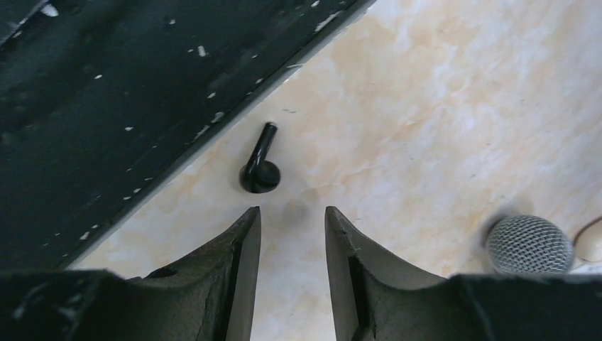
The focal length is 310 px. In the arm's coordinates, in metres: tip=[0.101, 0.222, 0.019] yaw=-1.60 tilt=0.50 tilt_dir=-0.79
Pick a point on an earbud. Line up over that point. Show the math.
Earbud: pixel (260, 173)
Where the gripper would land: (285, 202)
Gap right in the image: about -0.013 m
Gap up in the image: about 0.021 m
Image right, in the arm's axes = (cos(yaw), sin(yaw)) = (cos(-1.60), sin(-1.60)) = (-0.029, -1.000)
Image up, in the arm's axes = (-sin(yaw), cos(yaw)) = (1.000, -0.029)
Move = gap right * image right + gap up * image up = -0.013 * (-0.029, -1.000) + 0.021 * (1.000, -0.029) = (0.021, 0.012) m
Goal = tip + move = (0.101, 0.222) + (0.021, 0.012) = (0.122, 0.234) m
Distance to move = sqrt(0.021^2 + 0.012^2) = 0.024 m
Lined up already (within 0.02 m)? 0.024 >= 0.02, so no
